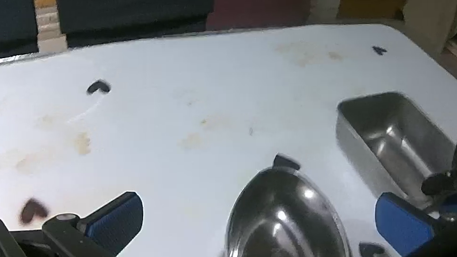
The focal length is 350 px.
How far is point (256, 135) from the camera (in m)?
0.35
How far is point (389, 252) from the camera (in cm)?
26.5
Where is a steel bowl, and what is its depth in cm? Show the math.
Position in the image: (287, 243)
Opposite edges: (228, 223), (343, 229)
Size in the image = √((343 - 228)² + (229 - 223)²) = 115 px
Actual size ≈ 8.0 cm
Distance from the camera = focal length · actual size / size in the image = 350 · 8.0 / 115 = 24.3 cm
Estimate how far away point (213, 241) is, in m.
0.25
